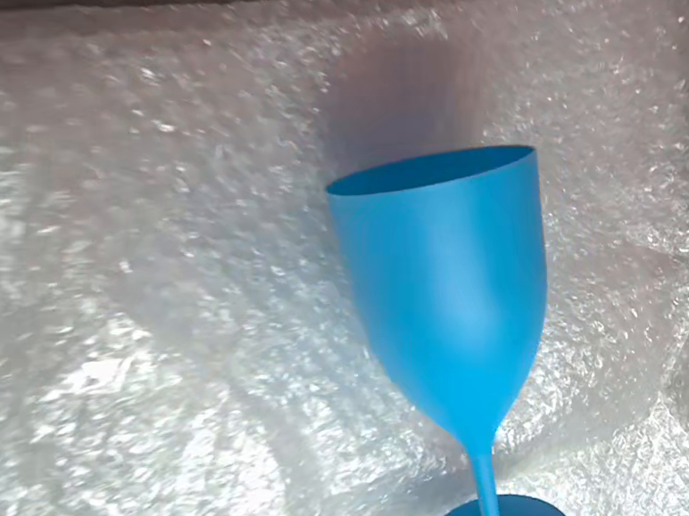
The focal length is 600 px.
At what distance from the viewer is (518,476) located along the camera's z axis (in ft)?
1.050

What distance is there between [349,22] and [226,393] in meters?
0.149

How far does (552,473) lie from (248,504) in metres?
0.164

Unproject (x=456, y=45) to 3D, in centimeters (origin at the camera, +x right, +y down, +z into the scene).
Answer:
(5.0, -8.9, 25.8)

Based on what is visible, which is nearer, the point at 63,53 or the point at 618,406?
the point at 63,53

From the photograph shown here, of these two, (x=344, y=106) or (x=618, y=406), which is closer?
(x=344, y=106)

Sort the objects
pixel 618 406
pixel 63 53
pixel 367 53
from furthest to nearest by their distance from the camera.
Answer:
pixel 618 406
pixel 367 53
pixel 63 53

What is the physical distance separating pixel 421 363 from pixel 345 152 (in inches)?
3.58

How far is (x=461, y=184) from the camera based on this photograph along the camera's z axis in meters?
0.195

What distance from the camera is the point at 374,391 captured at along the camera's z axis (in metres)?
0.280

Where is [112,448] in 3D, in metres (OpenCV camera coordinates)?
(-0.082, 0.065, 0.253)

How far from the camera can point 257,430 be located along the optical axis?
0.265 meters

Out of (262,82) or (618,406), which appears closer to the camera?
(262,82)

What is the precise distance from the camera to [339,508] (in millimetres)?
280

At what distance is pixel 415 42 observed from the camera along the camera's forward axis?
253mm

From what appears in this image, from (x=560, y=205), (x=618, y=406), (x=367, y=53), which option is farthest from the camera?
(x=618, y=406)

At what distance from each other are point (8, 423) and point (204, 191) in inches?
3.85

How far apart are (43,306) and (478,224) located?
0.498ft

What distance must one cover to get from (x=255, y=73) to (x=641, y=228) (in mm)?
209

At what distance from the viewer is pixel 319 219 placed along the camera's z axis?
0.869ft

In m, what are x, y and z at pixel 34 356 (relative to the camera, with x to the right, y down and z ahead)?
(-0.103, 0.030, 0.239)

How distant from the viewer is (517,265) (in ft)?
0.691

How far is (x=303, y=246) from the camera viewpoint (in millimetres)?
265
